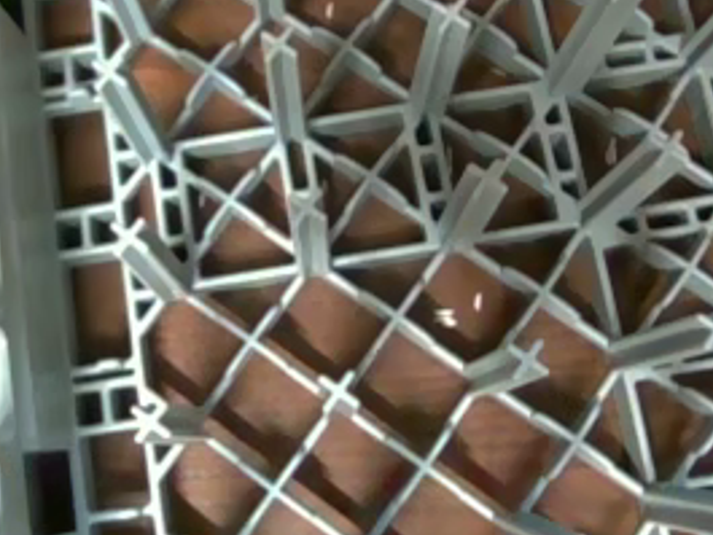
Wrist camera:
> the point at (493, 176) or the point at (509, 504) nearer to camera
the point at (493, 176)
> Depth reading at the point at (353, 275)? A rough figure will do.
around 33 centimeters
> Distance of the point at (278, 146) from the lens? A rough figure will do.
around 33 centimeters
